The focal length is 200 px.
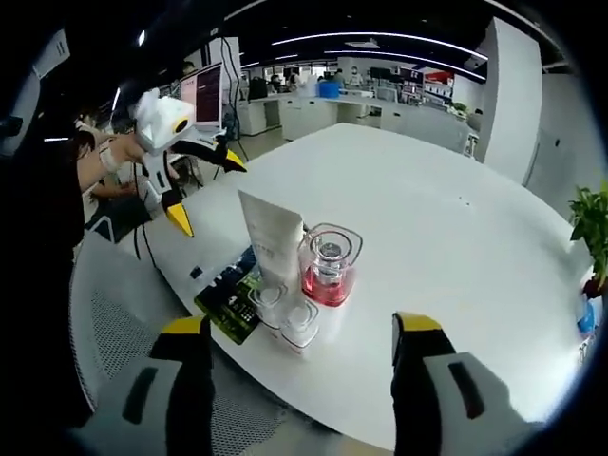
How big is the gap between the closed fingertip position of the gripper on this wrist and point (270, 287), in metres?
0.050

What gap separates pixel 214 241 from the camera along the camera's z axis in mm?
368

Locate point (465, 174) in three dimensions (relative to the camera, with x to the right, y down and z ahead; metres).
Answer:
(0.627, -0.205, 0.568)

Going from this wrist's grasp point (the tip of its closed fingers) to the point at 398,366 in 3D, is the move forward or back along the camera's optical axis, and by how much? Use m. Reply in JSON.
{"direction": "back", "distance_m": 0.058}

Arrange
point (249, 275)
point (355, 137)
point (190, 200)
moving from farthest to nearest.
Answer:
1. point (355, 137)
2. point (190, 200)
3. point (249, 275)

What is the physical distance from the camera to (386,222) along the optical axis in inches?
15.16

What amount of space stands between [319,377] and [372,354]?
71mm

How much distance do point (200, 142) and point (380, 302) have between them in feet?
1.161

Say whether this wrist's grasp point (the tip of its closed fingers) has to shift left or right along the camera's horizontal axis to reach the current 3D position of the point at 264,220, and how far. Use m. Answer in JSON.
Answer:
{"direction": "left", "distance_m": 0.039}

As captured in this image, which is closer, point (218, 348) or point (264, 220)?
point (264, 220)

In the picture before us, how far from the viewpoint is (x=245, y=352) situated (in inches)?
8.31

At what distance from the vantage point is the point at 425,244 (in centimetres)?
33.2

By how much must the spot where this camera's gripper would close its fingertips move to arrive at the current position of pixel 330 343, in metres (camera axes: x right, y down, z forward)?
(0.022, 0.090, 0.092)

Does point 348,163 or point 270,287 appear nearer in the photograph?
point 270,287

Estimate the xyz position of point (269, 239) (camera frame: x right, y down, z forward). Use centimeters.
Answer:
(-2.5, 0.9, 14.7)

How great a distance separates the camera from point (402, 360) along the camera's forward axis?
0.069m

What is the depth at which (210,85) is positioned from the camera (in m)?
0.471

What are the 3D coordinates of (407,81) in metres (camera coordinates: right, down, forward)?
(2.303, -3.242, 3.107)

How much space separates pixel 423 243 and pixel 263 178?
1.451 feet

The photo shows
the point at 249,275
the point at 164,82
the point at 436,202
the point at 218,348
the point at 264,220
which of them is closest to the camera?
the point at 264,220

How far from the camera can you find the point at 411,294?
0.854 ft

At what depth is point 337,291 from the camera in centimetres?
14.2

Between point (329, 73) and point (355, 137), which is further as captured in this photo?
point (329, 73)

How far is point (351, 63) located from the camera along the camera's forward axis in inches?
143.52

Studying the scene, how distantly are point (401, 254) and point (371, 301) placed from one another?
0.113 m

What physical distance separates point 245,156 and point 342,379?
112.19 inches

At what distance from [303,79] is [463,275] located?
3.096 m
